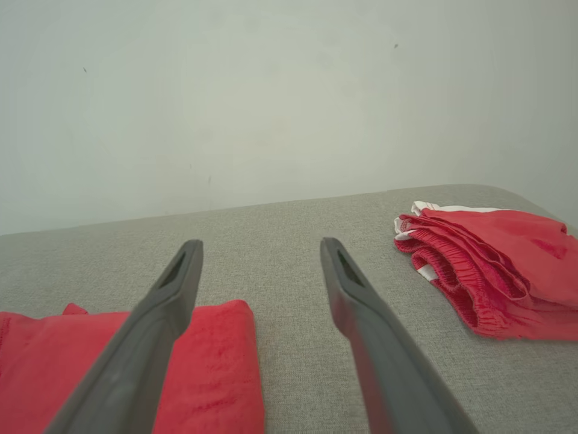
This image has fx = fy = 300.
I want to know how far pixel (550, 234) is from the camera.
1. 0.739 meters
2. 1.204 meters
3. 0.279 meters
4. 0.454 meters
3. 0.279 meters
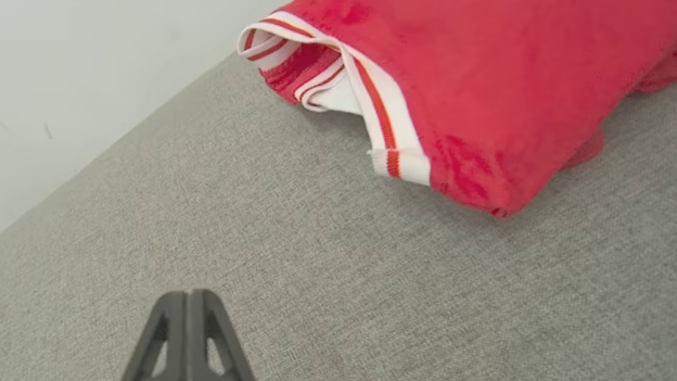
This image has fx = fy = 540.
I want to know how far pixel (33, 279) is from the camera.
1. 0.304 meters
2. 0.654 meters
1. 0.304 meters
